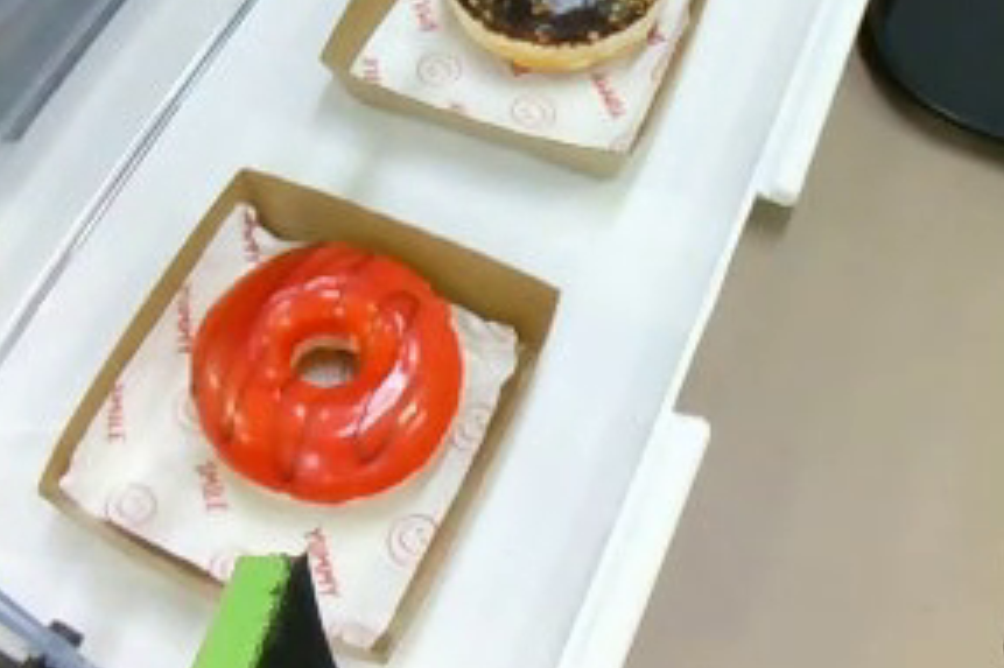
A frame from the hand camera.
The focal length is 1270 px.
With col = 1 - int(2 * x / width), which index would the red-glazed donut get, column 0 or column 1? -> column 1
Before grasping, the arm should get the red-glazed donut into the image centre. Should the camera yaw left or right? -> left
